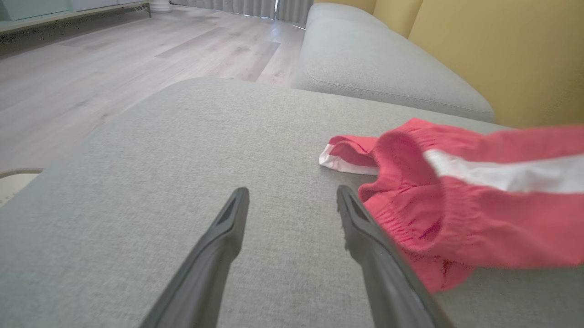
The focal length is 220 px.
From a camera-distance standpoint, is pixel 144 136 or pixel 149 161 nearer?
pixel 149 161

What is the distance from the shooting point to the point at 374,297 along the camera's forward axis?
0.07m

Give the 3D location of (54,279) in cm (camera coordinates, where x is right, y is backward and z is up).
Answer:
(-15.7, -13.8, -7.0)

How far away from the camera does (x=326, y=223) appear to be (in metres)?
0.18

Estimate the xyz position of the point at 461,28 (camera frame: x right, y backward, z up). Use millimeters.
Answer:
(673, -848, 582)

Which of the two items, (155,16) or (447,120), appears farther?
(155,16)

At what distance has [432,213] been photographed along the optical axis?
0.15m

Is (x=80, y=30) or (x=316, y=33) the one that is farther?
(x=80, y=30)

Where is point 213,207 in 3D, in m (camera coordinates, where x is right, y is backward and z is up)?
(-0.065, -0.185, -0.028)

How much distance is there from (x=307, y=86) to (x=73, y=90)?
1186mm

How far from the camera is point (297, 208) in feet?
0.63

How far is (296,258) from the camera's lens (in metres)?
0.16

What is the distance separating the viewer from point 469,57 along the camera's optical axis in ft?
2.56

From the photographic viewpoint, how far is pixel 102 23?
77.59 inches

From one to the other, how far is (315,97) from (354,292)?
0.31m

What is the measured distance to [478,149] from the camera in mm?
150

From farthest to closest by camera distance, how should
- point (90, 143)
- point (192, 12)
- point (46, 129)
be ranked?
1. point (192, 12)
2. point (46, 129)
3. point (90, 143)

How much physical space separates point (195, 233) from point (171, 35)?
7.633 feet

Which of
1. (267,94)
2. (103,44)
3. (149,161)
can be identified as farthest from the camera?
(103,44)

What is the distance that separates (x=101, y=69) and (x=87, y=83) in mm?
212

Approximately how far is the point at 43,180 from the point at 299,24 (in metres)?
3.68

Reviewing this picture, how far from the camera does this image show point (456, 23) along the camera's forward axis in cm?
88.5

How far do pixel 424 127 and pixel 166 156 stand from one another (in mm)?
236
